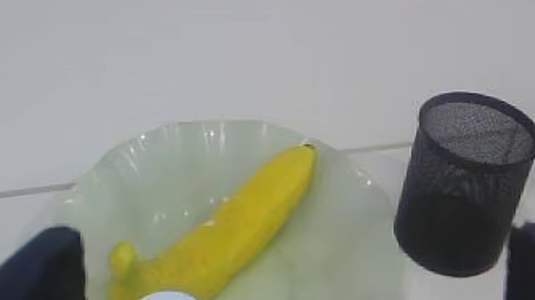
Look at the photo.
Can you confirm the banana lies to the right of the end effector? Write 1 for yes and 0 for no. 0
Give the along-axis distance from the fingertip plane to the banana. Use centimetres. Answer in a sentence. I'd say 34.8 cm.
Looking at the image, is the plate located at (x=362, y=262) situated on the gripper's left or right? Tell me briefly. The plate? right.
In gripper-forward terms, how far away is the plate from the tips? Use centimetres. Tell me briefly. Something like 34.3 cm.
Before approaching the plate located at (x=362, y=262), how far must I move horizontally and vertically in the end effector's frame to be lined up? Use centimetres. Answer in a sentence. The gripper should go 4.8 cm to the right and 23.3 cm down.
